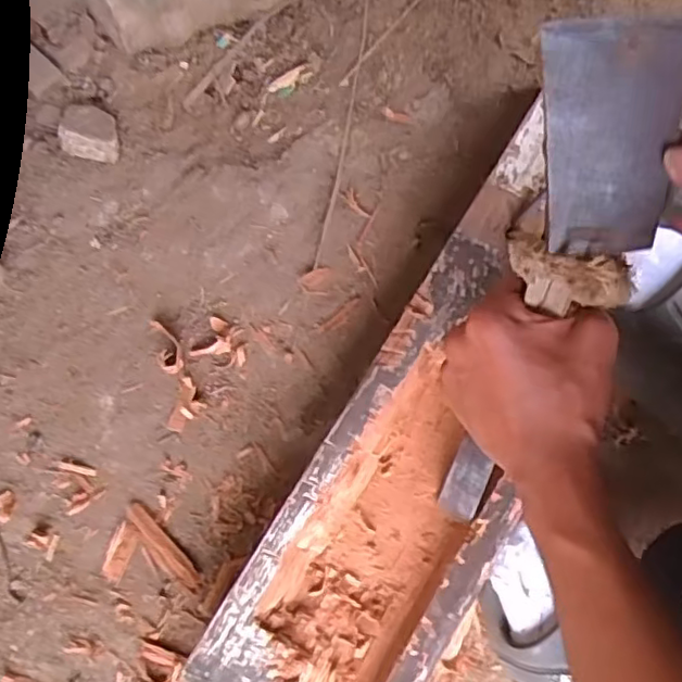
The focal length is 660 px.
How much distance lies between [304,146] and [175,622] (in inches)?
15.55

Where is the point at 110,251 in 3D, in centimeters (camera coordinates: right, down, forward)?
(-19.2, -7.4, 54.9)

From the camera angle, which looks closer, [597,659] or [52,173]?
[597,659]

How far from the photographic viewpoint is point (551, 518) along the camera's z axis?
317 mm

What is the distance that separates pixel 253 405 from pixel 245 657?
0.584 feet

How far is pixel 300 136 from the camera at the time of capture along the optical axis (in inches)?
22.92

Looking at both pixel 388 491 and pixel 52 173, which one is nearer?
pixel 388 491

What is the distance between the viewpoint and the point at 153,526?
491mm

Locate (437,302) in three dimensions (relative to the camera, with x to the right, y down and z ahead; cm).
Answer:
(6.8, -2.7, 46.8)

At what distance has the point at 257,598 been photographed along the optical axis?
1.375 feet

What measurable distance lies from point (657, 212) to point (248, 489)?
33.4 cm

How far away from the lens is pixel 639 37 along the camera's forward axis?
283 mm

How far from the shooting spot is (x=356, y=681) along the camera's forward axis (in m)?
0.42

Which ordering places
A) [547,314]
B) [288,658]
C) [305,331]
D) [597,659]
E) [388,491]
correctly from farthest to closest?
1. [305,331]
2. [388,491]
3. [288,658]
4. [547,314]
5. [597,659]

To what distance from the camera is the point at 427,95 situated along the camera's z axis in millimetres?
579

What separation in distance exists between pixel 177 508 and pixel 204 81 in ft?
1.24

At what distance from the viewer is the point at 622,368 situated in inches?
18.21

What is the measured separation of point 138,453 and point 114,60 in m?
0.36

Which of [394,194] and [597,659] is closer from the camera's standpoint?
[597,659]

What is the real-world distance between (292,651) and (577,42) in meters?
0.37

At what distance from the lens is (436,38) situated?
23.61 inches

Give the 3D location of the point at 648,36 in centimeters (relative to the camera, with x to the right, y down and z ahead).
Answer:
(13.2, -13.0, 28.2)

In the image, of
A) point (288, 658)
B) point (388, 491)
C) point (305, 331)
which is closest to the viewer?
point (288, 658)
